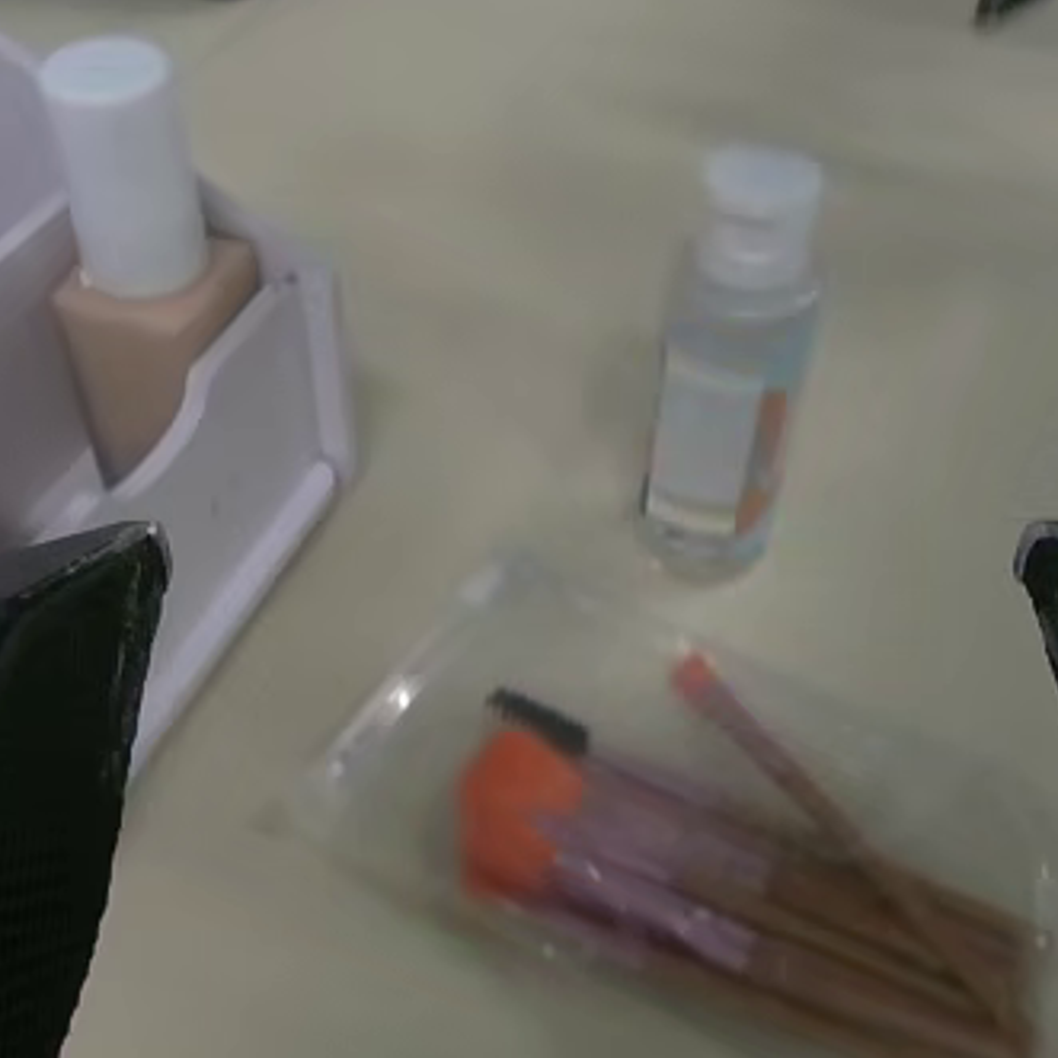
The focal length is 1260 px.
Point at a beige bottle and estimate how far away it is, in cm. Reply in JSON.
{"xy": [164, 286], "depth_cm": 25.6}
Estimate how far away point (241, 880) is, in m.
0.241
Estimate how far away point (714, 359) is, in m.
0.258
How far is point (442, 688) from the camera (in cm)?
27.2
